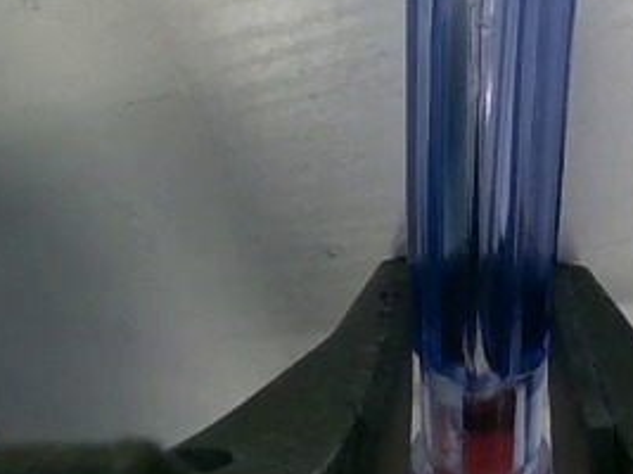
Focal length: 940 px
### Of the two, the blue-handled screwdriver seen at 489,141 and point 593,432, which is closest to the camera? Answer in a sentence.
Comparing how far the blue-handled screwdriver seen at 489,141 and point 593,432 are from the camera, the nearer is point 593,432.

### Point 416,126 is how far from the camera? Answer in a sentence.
Seen from the camera, point 416,126 lies at a depth of 12.4 centimeters.

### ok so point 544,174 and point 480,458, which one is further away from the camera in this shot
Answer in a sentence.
Depth comparison of point 544,174 and point 480,458: the farther is point 480,458.

